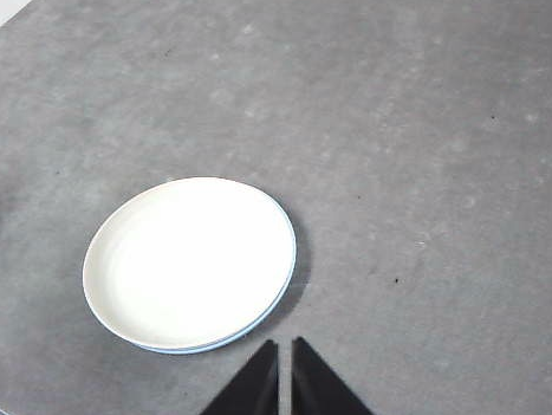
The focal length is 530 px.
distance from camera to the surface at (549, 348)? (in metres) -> Approximately 0.434 metres
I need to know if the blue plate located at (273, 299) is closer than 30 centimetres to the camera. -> No
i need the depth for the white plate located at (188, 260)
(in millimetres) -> Approximately 537 millimetres
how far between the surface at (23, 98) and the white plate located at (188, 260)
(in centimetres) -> Approximately 41.2 centimetres
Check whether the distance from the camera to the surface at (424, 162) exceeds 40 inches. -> No
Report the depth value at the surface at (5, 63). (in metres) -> Approximately 0.835 metres
